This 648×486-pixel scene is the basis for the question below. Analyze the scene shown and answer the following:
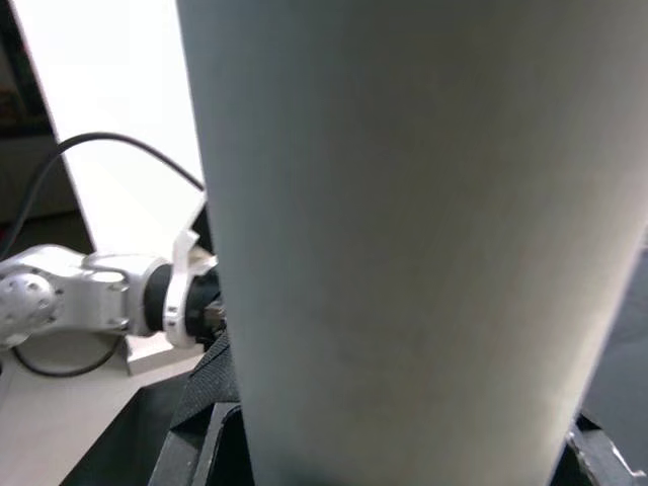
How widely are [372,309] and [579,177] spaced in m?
0.026

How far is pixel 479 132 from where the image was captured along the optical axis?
0.040 meters

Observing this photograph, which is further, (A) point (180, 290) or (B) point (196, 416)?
(A) point (180, 290)

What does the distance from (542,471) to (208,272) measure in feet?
0.890

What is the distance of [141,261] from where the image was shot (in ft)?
1.030

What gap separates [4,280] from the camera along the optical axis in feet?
1.005

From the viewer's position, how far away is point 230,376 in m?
0.076

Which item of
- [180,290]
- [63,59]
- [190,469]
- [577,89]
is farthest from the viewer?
[63,59]

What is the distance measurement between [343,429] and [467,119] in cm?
4.3

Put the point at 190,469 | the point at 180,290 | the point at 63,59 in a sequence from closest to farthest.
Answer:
the point at 190,469, the point at 180,290, the point at 63,59

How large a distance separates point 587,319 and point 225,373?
5.9 centimetres

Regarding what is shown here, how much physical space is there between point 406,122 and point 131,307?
31.9 centimetres

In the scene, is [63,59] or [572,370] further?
[63,59]

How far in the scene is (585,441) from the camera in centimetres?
6.5

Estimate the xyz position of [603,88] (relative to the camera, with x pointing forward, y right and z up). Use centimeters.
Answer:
(3.9, 2.7, 1.4)

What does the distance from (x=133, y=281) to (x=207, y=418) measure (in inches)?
10.56

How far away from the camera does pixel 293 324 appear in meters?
0.053

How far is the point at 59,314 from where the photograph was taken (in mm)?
319

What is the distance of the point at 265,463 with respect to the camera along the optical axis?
0.217 ft

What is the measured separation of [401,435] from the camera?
5.6cm

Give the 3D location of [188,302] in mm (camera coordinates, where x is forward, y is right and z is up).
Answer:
(303, -100, -47)

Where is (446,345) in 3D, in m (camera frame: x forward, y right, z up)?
(0.050, 0.015, -0.013)
